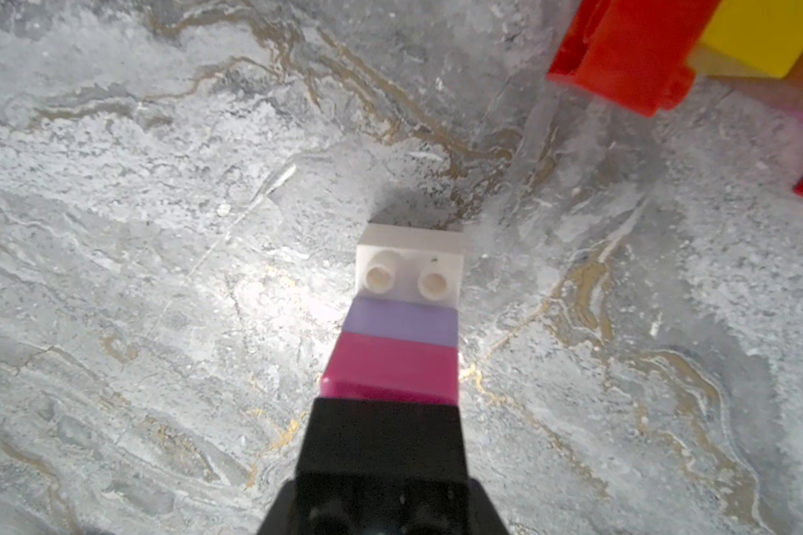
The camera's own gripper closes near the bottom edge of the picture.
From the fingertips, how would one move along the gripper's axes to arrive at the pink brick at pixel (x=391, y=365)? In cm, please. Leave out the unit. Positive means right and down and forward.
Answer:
[+0.1, -1.6, +2.3]
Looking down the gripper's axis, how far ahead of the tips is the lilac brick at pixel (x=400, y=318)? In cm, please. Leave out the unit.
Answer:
4.2
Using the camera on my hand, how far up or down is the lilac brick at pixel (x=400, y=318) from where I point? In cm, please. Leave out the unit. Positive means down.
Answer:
-1.6
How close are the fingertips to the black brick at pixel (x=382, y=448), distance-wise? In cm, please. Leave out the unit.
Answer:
1.7
